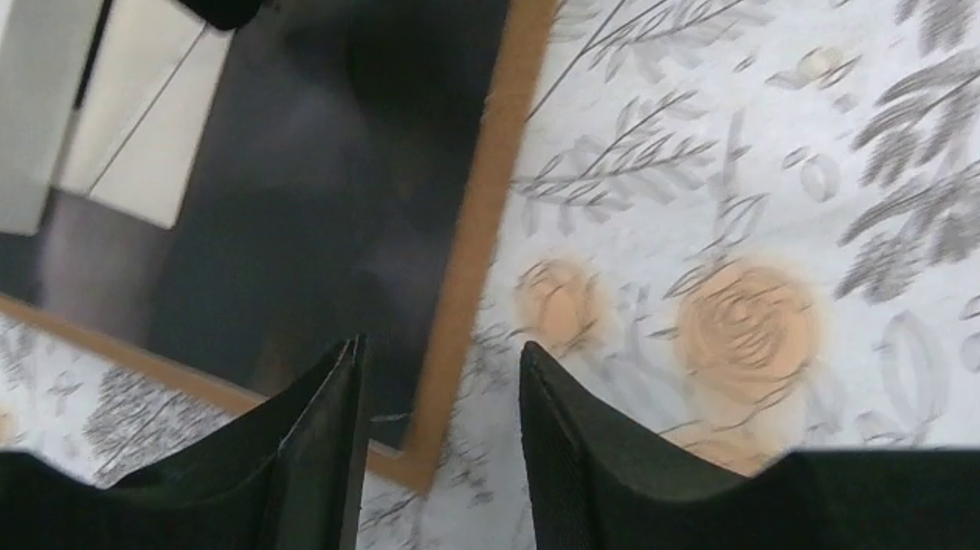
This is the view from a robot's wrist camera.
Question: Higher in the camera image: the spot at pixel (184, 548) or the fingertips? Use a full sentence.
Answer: In the camera image, the fingertips appear higher than the spot at pixel (184, 548).

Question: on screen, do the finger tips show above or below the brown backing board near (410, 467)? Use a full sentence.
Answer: In the shot, the finger tips are above the brown backing board near (410, 467).

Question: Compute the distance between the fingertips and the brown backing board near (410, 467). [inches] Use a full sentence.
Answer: Distance from the claw tips to the brown backing board near (410, 467) is estimated at 1.3 inches.

